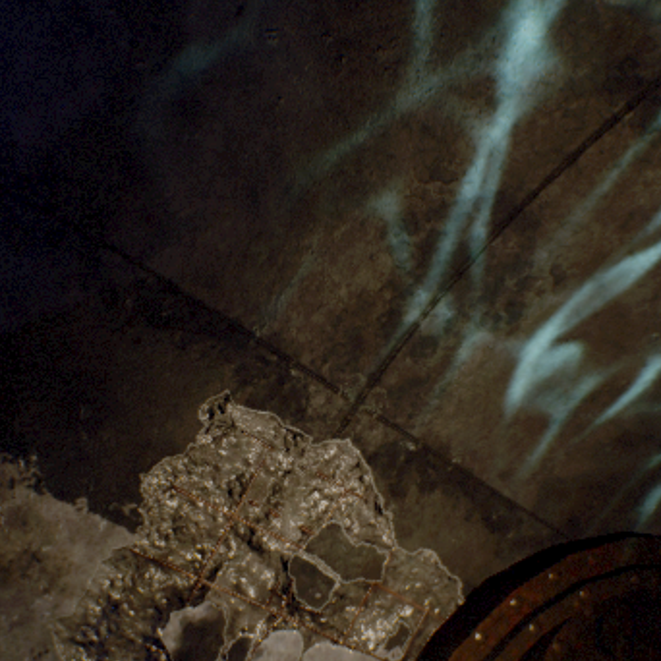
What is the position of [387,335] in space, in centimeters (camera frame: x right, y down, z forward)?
(25, 4, 279)

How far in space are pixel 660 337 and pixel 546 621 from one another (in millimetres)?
1471

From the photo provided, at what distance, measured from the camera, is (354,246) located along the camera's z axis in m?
2.64

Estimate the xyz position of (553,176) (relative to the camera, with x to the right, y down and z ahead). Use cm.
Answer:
(86, -57, 255)

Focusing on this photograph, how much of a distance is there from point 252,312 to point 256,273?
0.16m

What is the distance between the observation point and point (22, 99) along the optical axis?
2.45 meters

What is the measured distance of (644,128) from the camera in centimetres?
241

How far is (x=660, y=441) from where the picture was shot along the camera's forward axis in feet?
10.5

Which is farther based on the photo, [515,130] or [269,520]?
[269,520]

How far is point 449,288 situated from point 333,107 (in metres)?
0.88

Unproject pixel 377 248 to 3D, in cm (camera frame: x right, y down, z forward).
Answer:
(19, -32, 265)

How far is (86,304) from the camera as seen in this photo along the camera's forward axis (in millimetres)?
2443

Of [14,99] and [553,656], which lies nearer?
[14,99]

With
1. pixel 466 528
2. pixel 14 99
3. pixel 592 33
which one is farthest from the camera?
pixel 466 528

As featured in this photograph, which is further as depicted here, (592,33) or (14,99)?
(14,99)

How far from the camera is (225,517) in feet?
8.63

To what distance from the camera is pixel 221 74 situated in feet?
7.75

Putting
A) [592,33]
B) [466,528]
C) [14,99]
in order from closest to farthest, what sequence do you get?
[592,33] → [14,99] → [466,528]

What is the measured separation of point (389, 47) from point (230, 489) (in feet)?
5.96

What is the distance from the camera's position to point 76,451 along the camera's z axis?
7.92 feet

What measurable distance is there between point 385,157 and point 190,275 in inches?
35.0

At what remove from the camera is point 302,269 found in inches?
104

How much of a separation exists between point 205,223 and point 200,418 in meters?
0.80
